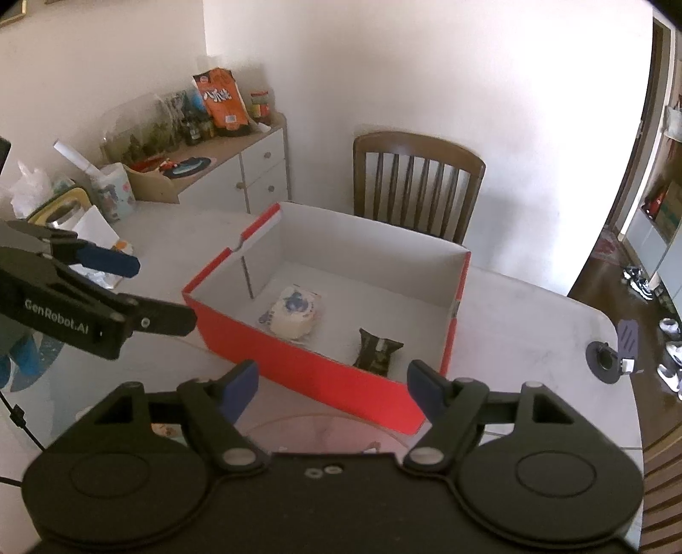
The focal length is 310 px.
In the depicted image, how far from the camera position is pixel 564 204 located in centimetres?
90.0

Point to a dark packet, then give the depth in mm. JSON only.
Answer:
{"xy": [377, 352], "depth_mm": 352}

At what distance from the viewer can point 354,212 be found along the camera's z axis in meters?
1.18

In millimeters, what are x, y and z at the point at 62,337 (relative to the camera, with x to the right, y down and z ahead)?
(-117, 20, 98)

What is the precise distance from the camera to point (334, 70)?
0.89m

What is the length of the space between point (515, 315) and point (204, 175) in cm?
78.0

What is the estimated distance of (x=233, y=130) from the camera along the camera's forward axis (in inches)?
36.96

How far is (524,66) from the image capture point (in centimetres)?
65.4

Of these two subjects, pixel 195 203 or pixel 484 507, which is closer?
pixel 484 507

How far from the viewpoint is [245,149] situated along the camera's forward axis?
0.89m

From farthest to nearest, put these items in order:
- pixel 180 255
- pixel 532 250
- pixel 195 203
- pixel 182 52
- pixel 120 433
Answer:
pixel 532 250 > pixel 182 52 > pixel 195 203 > pixel 180 255 > pixel 120 433

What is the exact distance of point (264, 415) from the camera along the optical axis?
33.1cm

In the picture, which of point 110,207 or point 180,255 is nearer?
point 180,255

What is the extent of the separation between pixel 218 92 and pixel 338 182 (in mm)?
579

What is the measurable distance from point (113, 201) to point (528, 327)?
0.89 metres

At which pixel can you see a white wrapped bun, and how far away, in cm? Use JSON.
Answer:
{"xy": [292, 313], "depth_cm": 37.8}

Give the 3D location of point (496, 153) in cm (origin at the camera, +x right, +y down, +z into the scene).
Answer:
(54.7, -46.6, 89.6)

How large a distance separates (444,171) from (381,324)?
80.4 cm

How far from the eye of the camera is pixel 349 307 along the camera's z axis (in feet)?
1.46
